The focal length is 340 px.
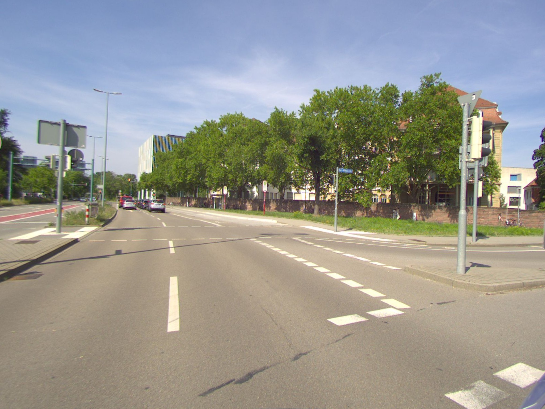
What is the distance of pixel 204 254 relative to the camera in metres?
9.60

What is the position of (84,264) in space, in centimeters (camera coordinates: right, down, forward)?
(-425, 130, 790)

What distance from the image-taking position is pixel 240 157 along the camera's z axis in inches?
2303

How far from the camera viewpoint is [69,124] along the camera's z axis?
14790 mm

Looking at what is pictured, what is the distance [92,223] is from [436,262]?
16929 mm

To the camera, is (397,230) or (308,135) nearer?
(397,230)

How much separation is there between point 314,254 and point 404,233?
10908 mm

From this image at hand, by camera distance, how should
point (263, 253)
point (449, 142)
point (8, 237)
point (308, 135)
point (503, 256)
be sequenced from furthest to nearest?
point (449, 142)
point (308, 135)
point (8, 237)
point (503, 256)
point (263, 253)

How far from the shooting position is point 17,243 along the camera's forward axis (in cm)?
1054

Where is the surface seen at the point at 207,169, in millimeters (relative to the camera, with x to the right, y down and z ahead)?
(-11309, -5997, 60297)

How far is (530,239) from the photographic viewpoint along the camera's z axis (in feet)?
63.3

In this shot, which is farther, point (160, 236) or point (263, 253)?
point (160, 236)

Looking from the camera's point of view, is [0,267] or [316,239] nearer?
[0,267]

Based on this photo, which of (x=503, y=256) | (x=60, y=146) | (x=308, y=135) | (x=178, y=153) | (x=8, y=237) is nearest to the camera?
(x=503, y=256)

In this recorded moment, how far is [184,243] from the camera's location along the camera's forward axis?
11.7m

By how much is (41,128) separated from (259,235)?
32.5 ft

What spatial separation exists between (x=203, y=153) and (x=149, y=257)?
2273 inches

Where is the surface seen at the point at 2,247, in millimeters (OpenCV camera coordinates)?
(-7334, 1129, 9621)

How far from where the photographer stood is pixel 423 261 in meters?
9.23

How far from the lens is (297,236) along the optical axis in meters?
14.7

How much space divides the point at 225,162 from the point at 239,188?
28.1ft

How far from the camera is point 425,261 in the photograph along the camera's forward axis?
30.3 feet

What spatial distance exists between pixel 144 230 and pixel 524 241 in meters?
20.0
